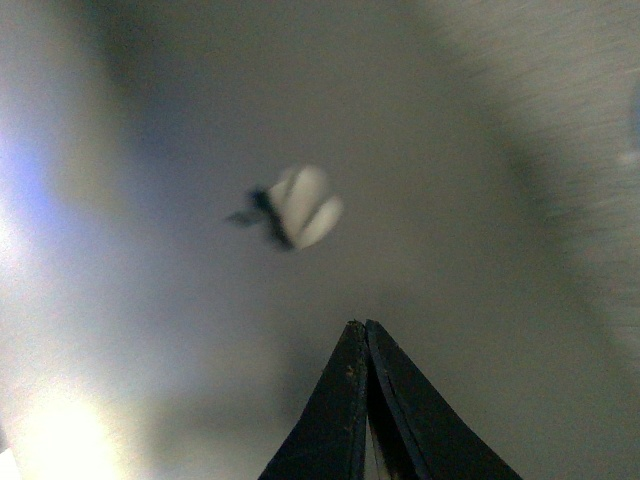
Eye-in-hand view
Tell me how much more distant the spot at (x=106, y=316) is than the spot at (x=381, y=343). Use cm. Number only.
3.8

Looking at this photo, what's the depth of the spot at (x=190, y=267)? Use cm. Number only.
13.4

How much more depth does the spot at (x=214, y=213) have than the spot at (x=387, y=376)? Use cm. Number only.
6.5

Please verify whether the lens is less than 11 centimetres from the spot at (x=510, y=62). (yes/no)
no

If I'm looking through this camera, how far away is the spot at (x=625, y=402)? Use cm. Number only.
17.7

